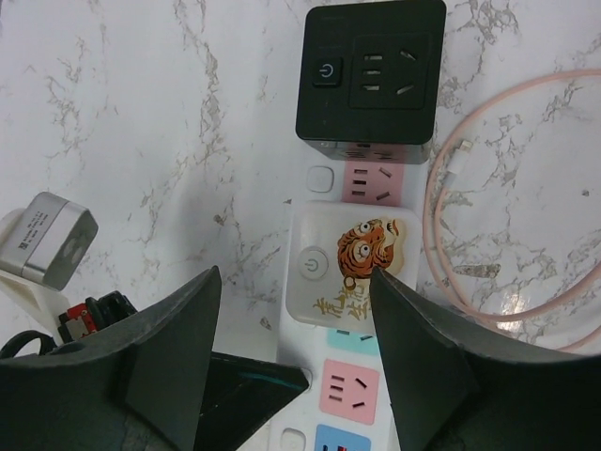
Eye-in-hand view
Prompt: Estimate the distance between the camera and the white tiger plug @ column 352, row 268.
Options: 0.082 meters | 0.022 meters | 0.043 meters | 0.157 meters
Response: 0.157 meters

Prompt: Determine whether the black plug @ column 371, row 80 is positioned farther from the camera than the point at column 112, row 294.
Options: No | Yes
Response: No

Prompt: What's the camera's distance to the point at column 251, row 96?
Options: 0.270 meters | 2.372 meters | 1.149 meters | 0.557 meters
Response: 0.270 meters

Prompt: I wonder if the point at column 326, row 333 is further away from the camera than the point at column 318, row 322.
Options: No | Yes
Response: Yes

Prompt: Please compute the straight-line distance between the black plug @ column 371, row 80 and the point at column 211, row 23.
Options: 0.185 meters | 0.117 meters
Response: 0.185 meters

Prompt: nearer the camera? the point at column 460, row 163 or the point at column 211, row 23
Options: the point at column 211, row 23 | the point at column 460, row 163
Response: the point at column 460, row 163

